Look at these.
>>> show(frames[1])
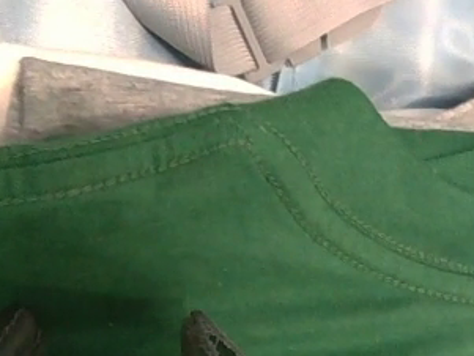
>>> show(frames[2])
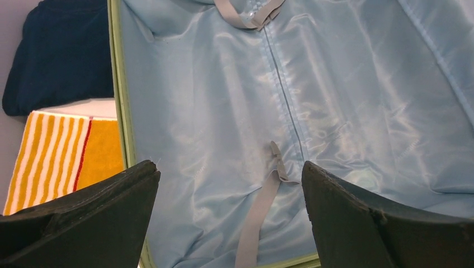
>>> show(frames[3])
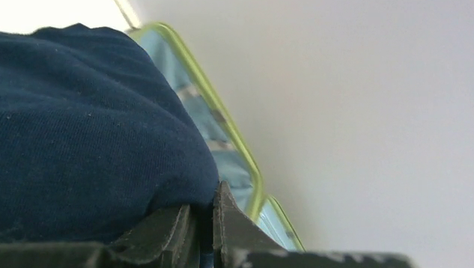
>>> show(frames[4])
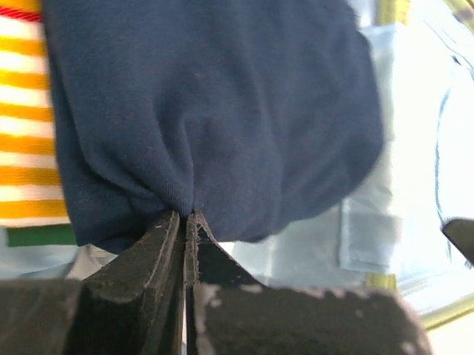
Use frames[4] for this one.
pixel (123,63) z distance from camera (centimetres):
14.2
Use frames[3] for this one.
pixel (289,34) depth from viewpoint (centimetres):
51.4
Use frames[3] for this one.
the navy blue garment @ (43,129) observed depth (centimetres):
9.6
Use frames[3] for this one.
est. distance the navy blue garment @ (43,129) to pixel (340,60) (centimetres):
48.6
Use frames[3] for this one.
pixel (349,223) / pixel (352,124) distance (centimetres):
33.0
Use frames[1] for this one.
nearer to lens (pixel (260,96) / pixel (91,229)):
pixel (91,229)
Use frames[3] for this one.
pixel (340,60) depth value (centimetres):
51.6
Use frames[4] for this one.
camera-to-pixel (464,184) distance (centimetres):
63.1
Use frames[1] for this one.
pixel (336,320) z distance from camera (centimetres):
16.6
